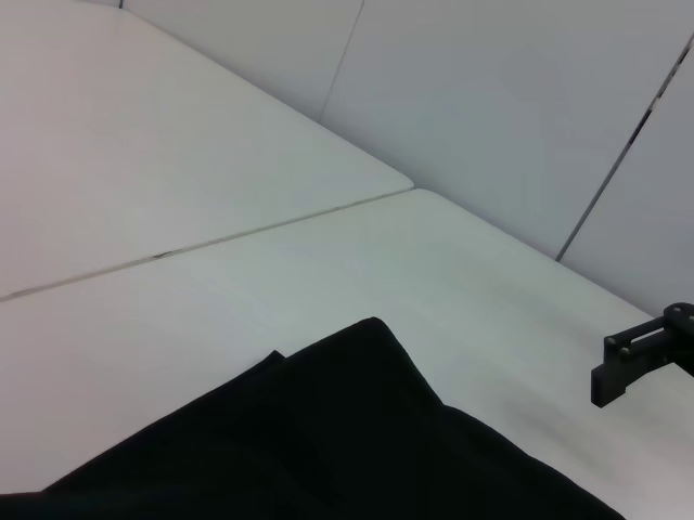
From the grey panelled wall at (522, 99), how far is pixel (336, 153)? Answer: 9.1 inches
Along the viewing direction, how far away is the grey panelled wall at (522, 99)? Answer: 30.9 inches
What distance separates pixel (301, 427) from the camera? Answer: 14.4 inches
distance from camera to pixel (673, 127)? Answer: 28.1 inches
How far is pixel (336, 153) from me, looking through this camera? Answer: 32.9 inches
